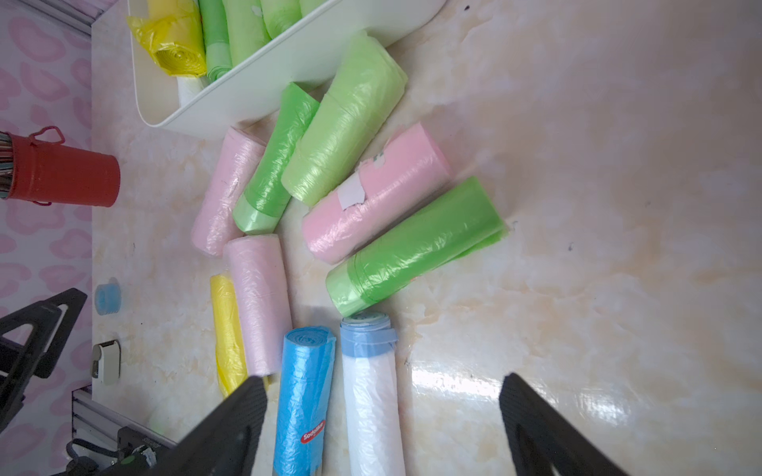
If you slide a card upward over the picture from the bottom, which of the blue roll at (308, 342) or the pink roll at (395, 181) disappears sooner?
The blue roll.

If the photo is rotated 90 degrees clockwise, which ends up farther left: the pink roll at (395, 181) or the blue roll at (308, 342)?
The blue roll.

